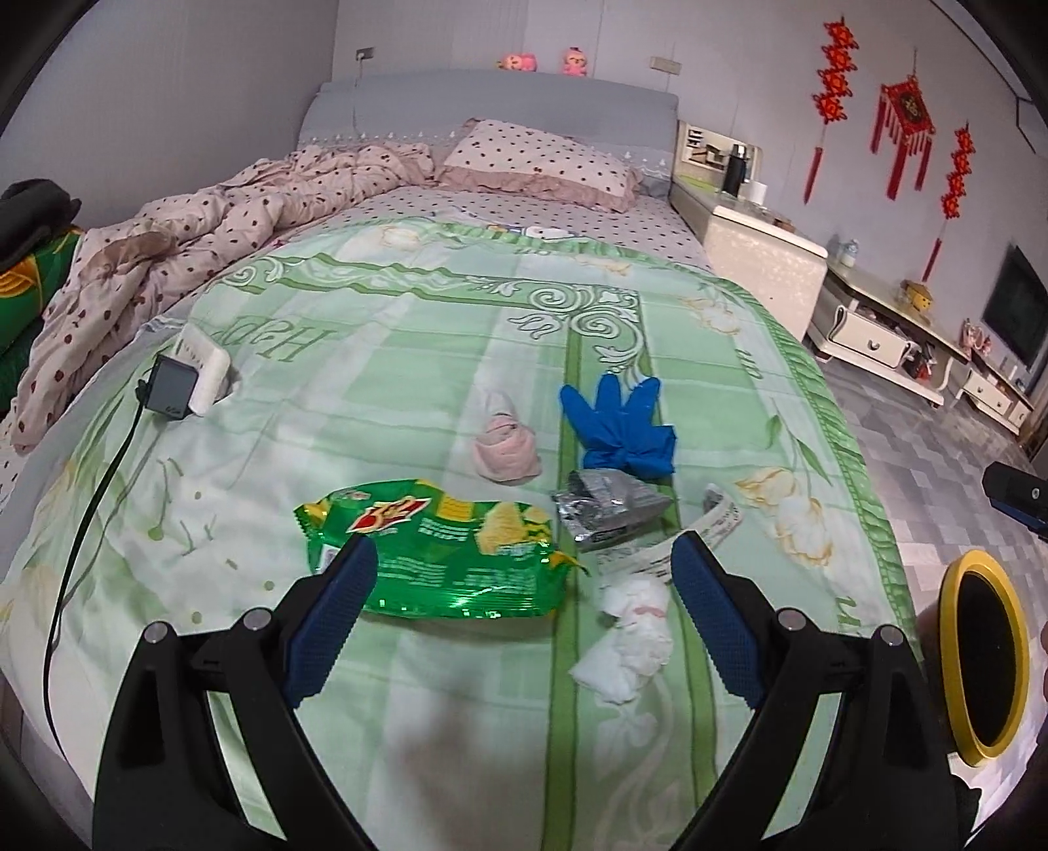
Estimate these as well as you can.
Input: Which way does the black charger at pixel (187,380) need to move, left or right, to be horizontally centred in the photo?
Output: right
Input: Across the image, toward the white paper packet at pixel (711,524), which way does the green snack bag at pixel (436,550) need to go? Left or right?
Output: right
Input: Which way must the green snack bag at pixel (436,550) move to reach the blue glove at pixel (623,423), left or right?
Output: right
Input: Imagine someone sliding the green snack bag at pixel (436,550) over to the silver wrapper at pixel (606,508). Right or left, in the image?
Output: right
